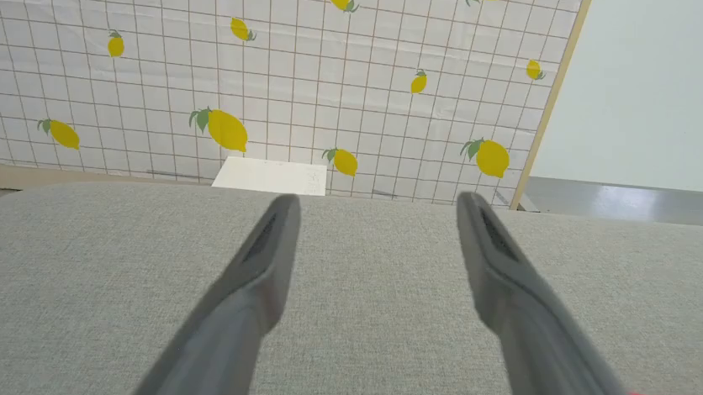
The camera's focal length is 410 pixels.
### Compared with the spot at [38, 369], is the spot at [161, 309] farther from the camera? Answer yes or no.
yes

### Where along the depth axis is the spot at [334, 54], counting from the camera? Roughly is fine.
roughly 80 centimetres

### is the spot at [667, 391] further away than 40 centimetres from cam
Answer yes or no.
no

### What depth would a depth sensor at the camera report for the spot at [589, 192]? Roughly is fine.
roughly 121 centimetres

